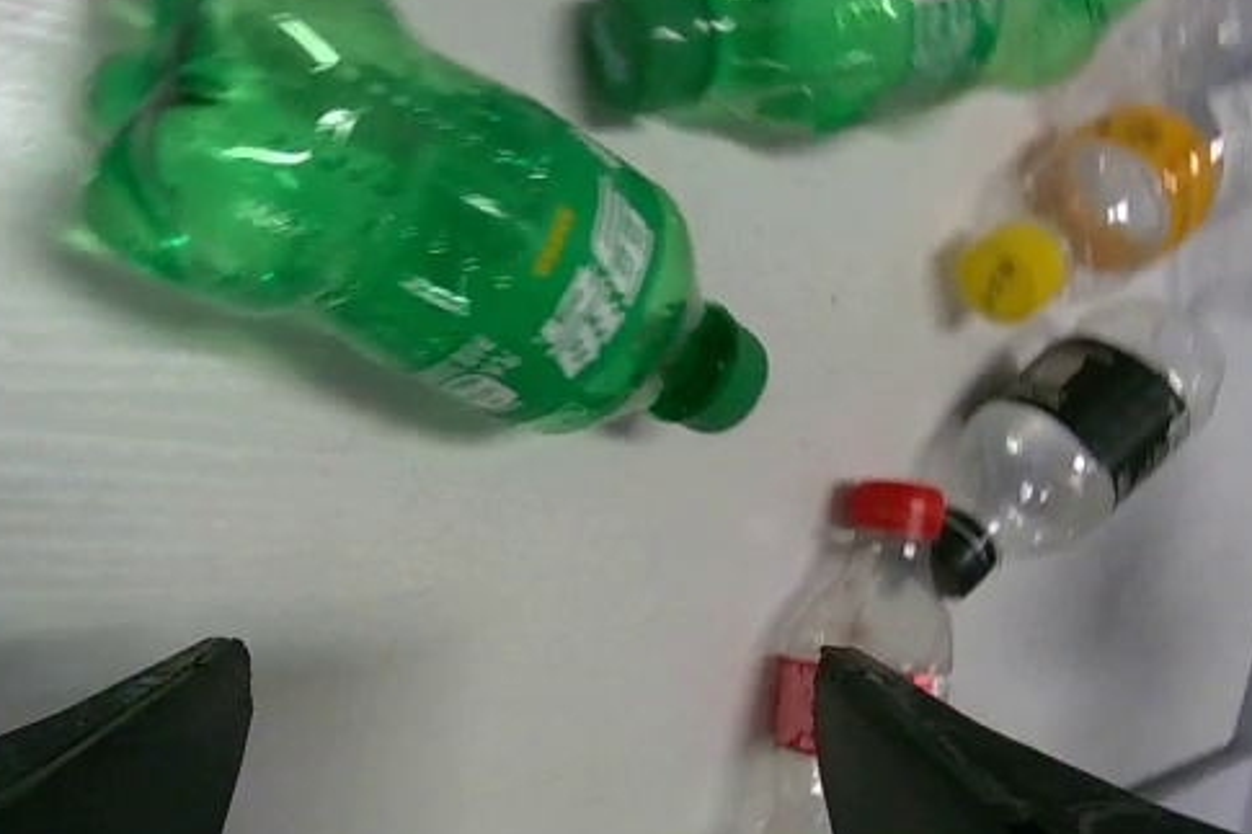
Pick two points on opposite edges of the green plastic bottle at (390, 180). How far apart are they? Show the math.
True span ~ 14.4 cm
Edges: (107, 62), (736, 324)
Apparent span = sqrt((736 - 107)**2 + (324 - 62)**2) = 681 px
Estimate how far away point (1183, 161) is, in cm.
34.4
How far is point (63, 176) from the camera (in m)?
0.186
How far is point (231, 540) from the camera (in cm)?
22.2
